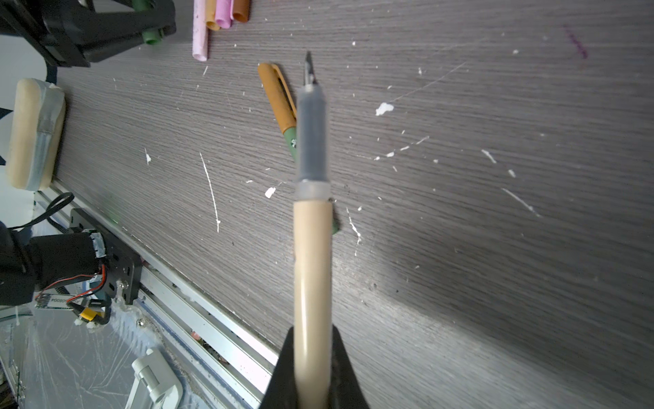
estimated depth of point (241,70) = 20.5 cm.
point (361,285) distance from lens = 15.8 cm.
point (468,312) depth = 13.0 cm.
